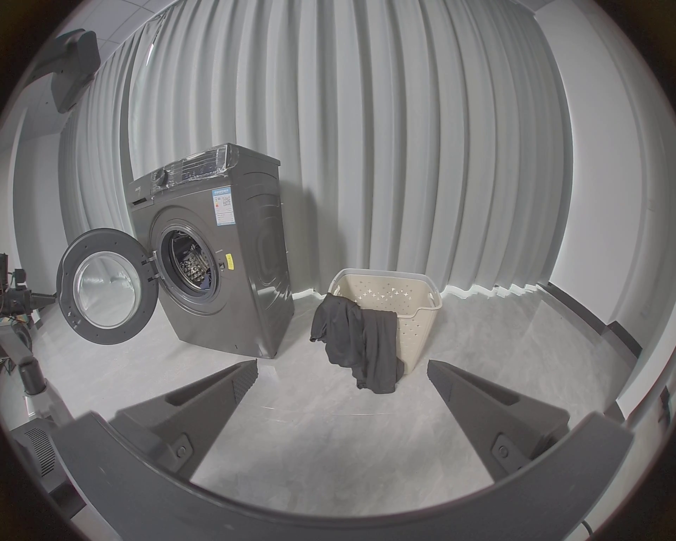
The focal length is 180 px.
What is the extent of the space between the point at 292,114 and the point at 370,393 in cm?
142.6

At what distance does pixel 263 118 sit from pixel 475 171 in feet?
4.367

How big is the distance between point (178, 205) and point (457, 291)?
65.20 inches

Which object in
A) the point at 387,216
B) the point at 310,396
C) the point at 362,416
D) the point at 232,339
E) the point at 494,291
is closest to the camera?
the point at 362,416

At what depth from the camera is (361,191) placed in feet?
3.141

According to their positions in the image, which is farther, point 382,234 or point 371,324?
point 382,234

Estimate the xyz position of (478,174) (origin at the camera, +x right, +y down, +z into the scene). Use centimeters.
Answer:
(87.3, -59.5, 89.4)

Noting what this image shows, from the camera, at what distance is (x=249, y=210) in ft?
1.834

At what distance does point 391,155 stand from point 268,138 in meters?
0.707

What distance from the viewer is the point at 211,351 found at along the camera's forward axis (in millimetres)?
767

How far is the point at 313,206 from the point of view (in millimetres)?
1018

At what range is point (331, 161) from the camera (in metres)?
0.948

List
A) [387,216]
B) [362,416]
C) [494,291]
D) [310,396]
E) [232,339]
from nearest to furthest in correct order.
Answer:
[362,416] → [310,396] → [232,339] → [387,216] → [494,291]

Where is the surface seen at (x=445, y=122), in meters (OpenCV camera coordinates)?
(0.621, -0.858, 0.791)

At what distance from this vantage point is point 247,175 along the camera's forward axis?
0.528 meters

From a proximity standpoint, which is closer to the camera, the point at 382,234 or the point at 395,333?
the point at 395,333

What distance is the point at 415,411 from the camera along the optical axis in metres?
0.524

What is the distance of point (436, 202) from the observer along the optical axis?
101.9cm

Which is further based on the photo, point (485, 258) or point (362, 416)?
point (485, 258)

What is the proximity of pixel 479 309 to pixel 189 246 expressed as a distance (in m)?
1.818

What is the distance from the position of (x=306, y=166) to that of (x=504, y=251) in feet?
4.717

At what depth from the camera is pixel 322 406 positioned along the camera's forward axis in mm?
567

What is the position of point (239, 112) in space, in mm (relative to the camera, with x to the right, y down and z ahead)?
(-591, -939, 794)
